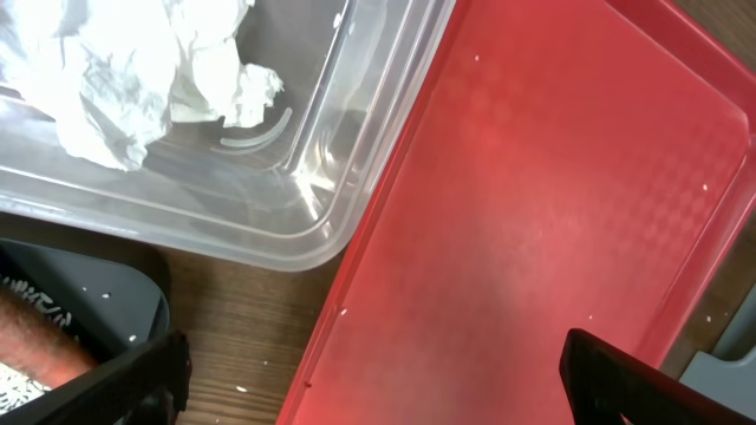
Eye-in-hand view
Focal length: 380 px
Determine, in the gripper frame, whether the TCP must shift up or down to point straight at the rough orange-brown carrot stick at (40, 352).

down

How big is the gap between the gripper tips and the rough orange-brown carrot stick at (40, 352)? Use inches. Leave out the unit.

7

